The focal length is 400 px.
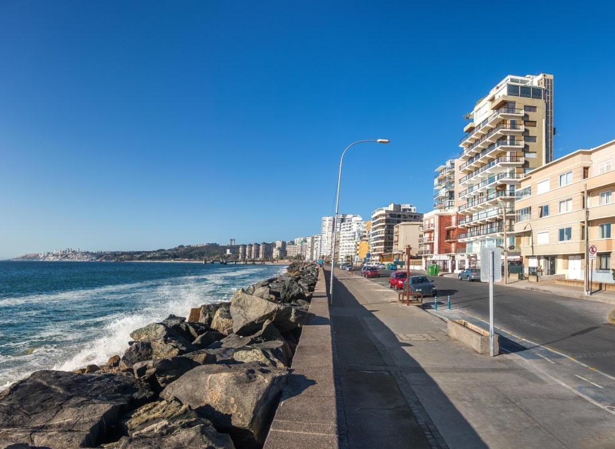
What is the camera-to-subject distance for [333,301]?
2145 centimetres

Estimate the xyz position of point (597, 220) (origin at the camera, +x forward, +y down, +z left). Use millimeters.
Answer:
(31724, -307, -22895)

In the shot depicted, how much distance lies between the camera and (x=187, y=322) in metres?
12.9

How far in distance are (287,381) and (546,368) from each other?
6763mm

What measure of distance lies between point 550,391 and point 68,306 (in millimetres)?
33940

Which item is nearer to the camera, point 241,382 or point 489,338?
point 241,382

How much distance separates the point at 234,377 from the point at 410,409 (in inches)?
115

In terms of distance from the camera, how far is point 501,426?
5.83m

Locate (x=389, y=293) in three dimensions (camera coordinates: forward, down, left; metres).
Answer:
(27.58, 4.72, -5.61)

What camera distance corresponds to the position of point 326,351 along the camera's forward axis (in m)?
7.39

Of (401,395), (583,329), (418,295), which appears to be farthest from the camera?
(418,295)

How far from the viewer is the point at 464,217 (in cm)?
6666

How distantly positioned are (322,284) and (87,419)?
23054mm

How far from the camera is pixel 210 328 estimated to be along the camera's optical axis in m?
13.2

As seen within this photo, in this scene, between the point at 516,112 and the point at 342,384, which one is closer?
the point at 342,384

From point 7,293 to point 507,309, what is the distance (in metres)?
50.6

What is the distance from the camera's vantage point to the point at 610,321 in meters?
16.4

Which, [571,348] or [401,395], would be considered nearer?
[401,395]

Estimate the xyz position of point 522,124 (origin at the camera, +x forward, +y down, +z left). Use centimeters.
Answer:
(5306, -1316, -2836)

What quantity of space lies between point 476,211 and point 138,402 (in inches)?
2425

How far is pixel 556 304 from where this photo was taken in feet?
71.7

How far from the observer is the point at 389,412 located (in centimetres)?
619

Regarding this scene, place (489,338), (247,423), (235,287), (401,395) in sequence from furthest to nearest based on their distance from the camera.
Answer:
(235,287) > (489,338) > (401,395) > (247,423)
